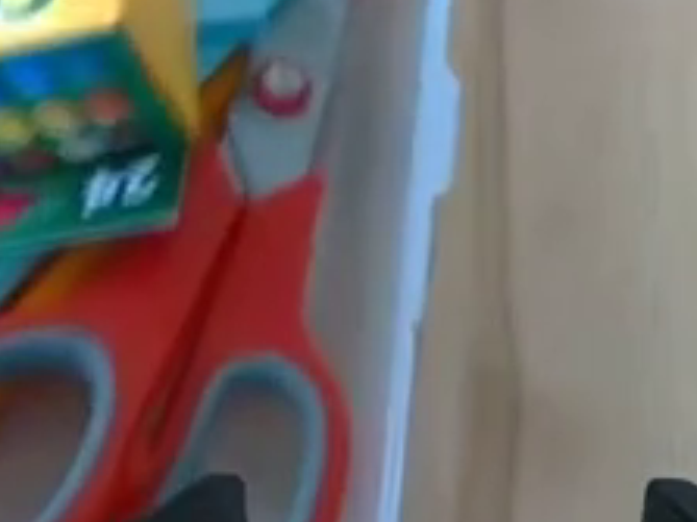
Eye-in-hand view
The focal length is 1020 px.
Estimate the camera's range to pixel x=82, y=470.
around 13.7 centimetres

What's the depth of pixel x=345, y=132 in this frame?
around 19.5 centimetres

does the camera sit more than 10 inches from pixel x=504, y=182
no

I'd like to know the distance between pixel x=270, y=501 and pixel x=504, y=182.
around 8.1 centimetres

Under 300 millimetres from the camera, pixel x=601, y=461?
yes

